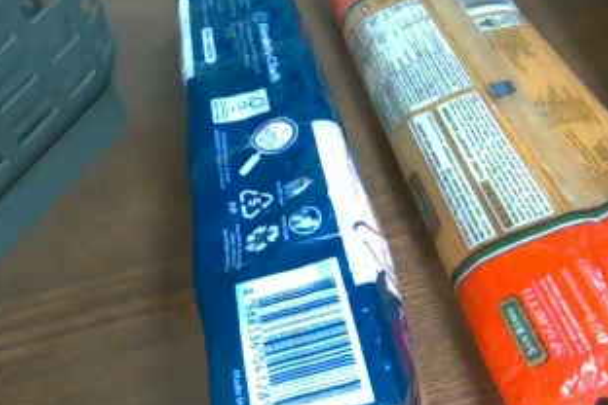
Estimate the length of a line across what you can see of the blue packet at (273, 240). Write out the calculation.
Real span ≈ 5.8 cm
Edges: (193, 260), (375, 216)
Apparent span = √((375 − 193)² + (260 − 216)²) = 187 px
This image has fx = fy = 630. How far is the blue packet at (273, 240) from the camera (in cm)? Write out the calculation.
Depth = focal length × real span ÷ apparent span = 630 × 5.8 ÷ 187 = 19.5 cm
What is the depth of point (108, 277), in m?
0.300
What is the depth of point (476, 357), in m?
0.227
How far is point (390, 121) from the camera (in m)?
0.288
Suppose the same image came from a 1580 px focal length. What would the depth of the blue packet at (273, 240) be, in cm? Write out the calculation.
Depth = focal length × real span ÷ apparent span = 1580 × 5.8 ÷ 187 = 49.0 cm
